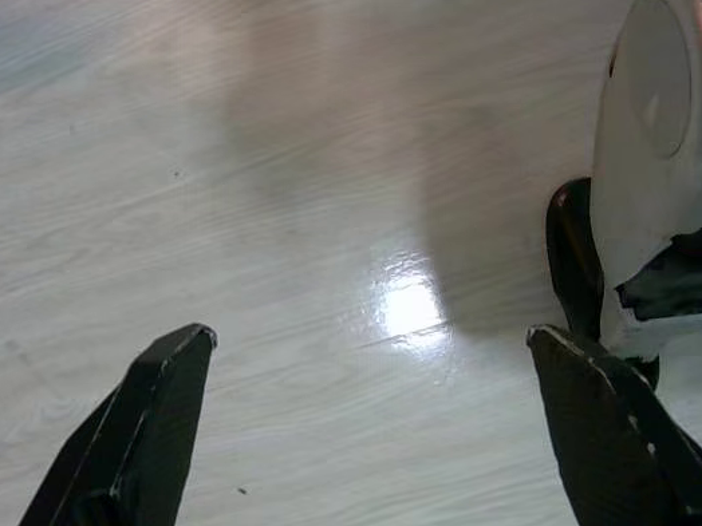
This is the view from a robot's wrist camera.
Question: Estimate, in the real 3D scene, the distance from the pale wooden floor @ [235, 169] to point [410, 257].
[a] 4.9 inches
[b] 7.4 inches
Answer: b

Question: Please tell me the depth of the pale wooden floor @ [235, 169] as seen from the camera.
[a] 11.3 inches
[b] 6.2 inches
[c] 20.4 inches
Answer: c

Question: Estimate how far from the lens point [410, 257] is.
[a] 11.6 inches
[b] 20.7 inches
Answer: b

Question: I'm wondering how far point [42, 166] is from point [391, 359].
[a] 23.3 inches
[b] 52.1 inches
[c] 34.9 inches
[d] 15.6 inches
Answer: d

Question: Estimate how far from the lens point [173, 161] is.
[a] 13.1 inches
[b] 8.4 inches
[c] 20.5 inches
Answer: c

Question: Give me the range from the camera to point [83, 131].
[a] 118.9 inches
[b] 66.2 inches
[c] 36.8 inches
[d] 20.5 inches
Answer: d

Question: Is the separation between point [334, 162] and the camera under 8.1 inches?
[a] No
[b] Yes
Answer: a

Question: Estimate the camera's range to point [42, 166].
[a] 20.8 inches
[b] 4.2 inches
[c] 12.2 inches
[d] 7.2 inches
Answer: a

